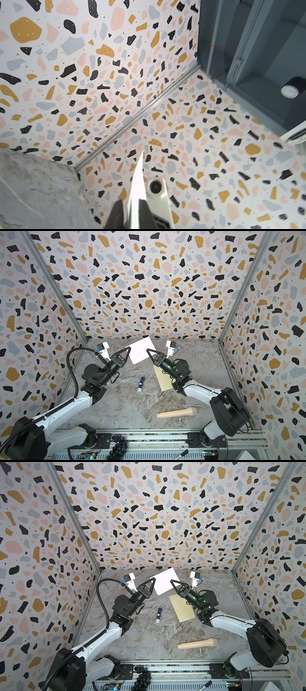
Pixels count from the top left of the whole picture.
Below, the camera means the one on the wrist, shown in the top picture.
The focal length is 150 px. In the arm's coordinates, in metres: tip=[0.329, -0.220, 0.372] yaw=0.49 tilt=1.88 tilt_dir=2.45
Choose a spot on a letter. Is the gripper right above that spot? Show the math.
Letter: at (137, 187)
Where the gripper would land: (130, 211)
Gap right in the picture ≈ -0.004 m
Gap up in the picture ≈ 0.014 m
Picture right, in the arm's axes = (cos(yaw), sin(yaw)) = (cos(0.49), sin(0.49)) = (0.882, 0.471)
Picture up, in the arm's axes = (-sin(yaw), cos(yaw)) = (-0.471, 0.882)
Move = gap right × picture right + gap up × picture up = -0.004 × (0.882, 0.471) + 0.014 × (-0.471, 0.882) = (-0.010, 0.010) m
Target = tip + move = (0.329, -0.220) + (-0.010, 0.010) = (0.319, -0.210) m
Length of the move = √((-0.010)² + 0.010²) = 0.014 m
Lined up (within 0.02 m)? 0.014 < 0.02, so yes
